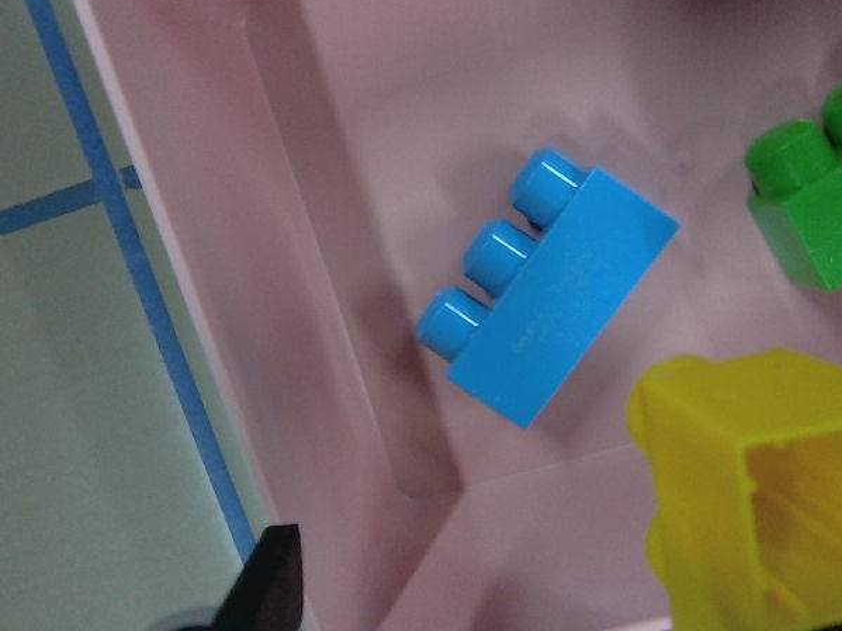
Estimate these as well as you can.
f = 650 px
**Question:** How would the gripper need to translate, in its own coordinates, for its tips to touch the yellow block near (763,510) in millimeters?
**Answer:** 55 millimeters to the right / 13 millimeters up / 17 millimeters back

